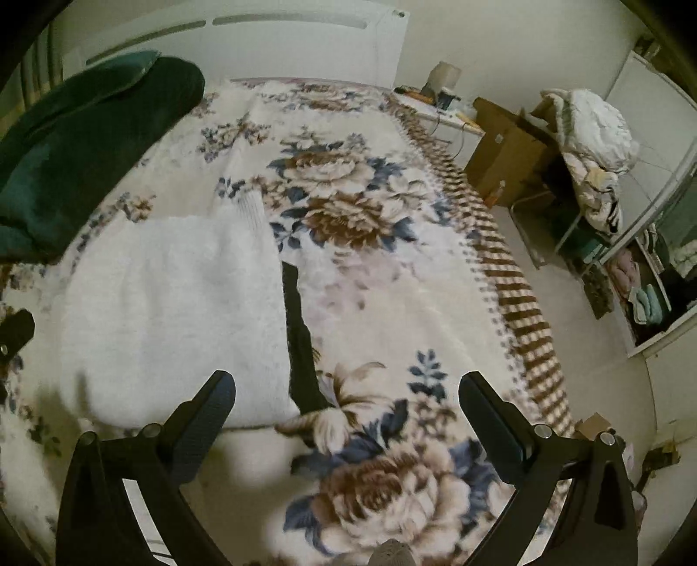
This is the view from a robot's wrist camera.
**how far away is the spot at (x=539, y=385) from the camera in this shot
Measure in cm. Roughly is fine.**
30 cm.

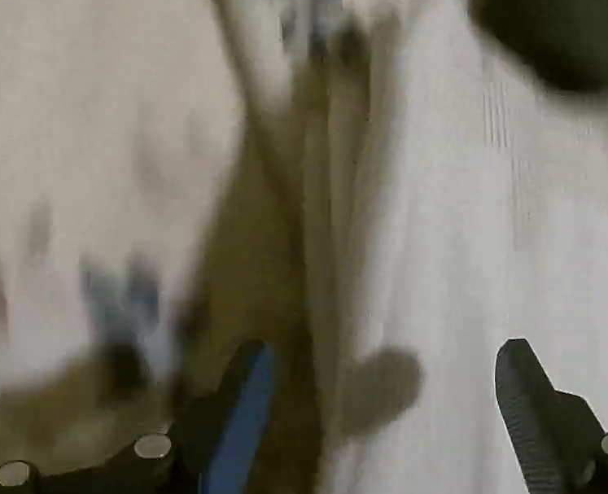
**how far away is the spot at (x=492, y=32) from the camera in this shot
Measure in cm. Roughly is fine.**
28 cm.

